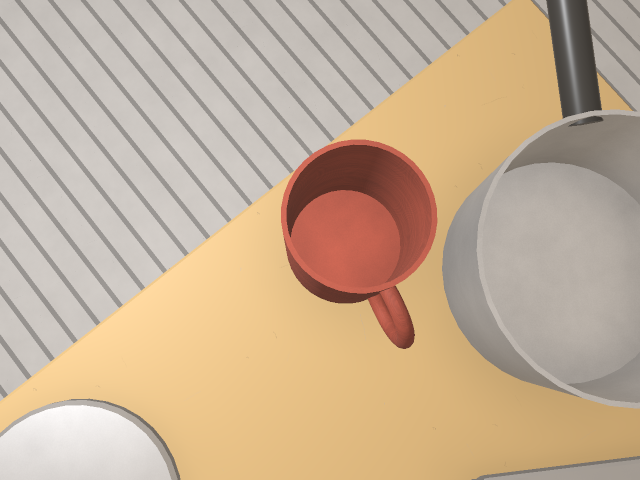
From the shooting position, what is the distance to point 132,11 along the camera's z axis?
111.4 centimetres

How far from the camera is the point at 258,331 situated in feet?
1.374

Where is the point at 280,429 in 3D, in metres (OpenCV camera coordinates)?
(-0.027, 0.129, 0.409)

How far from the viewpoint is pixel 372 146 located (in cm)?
32.9

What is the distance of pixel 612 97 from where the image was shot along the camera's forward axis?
0.454m

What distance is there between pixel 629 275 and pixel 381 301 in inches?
7.27

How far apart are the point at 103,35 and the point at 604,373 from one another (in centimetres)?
102.6

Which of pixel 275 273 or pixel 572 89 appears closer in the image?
pixel 572 89

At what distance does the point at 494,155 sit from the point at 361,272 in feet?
0.437

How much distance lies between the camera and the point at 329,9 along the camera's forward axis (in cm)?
112.6

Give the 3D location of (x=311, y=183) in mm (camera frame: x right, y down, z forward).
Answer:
(-5, -35, 376)

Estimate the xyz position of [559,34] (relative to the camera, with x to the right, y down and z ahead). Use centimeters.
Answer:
(14.2, -12.1, 35.4)

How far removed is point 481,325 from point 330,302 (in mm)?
109

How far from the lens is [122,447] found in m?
0.391

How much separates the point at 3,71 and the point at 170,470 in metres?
0.962

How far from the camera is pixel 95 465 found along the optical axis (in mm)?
389

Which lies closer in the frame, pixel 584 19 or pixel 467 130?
pixel 584 19

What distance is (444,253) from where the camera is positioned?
16.76 inches

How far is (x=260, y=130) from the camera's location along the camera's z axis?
108.6cm

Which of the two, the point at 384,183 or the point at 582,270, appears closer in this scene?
the point at 384,183

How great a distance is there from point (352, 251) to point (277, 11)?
82.9cm
